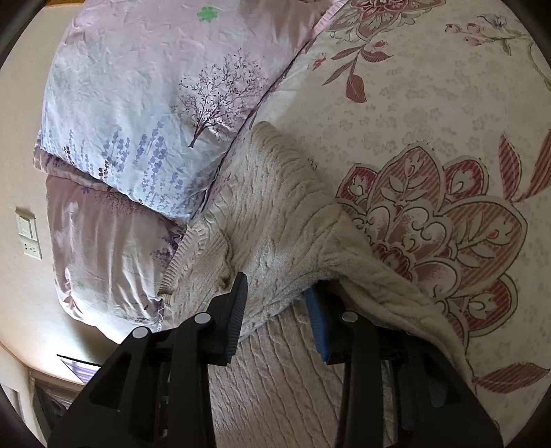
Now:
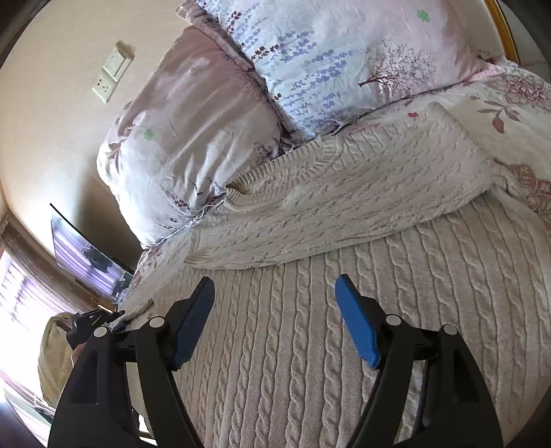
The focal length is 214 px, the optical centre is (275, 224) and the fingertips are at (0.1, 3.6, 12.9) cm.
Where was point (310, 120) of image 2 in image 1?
[175, 208]
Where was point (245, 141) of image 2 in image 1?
[143, 256]
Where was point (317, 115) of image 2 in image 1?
[177, 201]
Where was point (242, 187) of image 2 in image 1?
[169, 289]
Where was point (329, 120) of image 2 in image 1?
[190, 196]
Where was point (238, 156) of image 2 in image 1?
[147, 271]
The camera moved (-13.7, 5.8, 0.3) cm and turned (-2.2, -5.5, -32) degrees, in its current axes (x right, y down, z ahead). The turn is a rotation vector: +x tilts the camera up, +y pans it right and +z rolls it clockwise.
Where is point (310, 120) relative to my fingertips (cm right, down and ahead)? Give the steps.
Same point in image 1: (175, 208)
Lens distortion: too large to triangulate
Depth by eye: about 30.1 cm
Right of the camera: about 5.4 cm
Down from the camera: about -16.1 cm
Offset = (right, down, depth) - fingertips = (5.4, -16.1, 30.1) - (0.1, 3.6, 12.9) = (5.3, -19.7, 17.2) cm
Between the fingers? no
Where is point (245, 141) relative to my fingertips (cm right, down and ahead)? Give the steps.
Same point in image 1: (143, 256)
Lens distortion: too large to triangulate
Depth by eye: about 32.2 cm
Right of the camera: about -4.7 cm
Down from the camera: about -13.3 cm
Offset = (right, down, depth) - fingertips = (-4.7, -13.3, 32.2) - (0.1, 3.6, 12.9) = (-4.8, -16.9, 19.3) cm
Between the fingers? no
